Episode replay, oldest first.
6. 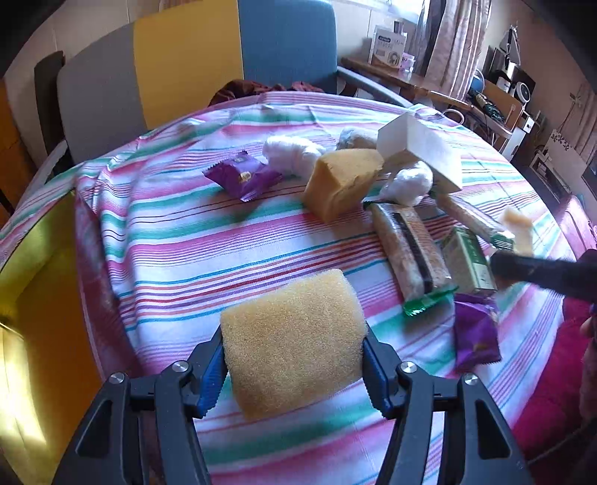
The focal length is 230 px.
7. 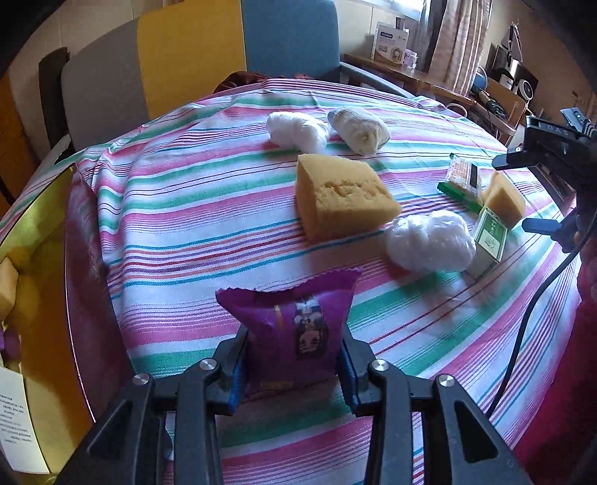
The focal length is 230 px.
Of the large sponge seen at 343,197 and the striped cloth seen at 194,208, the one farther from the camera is the striped cloth.
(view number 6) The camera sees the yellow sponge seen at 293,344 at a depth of 9.1 centimeters.
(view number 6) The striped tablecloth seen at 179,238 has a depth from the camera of 18.2 centimeters.
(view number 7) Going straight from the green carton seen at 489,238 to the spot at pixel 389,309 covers 11.0 centimeters.
